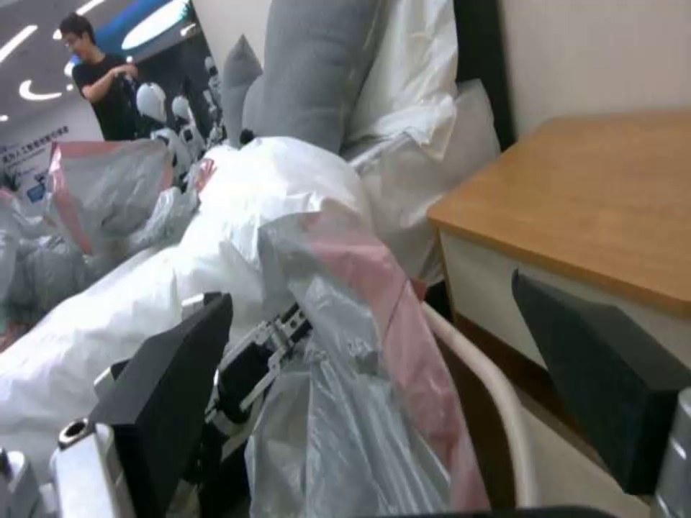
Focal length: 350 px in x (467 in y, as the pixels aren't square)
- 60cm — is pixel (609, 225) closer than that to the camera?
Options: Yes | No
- Yes
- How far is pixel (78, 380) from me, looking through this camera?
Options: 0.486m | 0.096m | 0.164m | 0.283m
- 0.486m
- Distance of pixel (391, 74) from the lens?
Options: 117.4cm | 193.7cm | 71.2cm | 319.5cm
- 71.2cm
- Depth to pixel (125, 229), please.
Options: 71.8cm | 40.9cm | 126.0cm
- 71.8cm
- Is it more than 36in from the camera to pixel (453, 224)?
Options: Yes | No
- No
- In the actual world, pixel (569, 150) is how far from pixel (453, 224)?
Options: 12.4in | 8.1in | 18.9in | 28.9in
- 8.1in
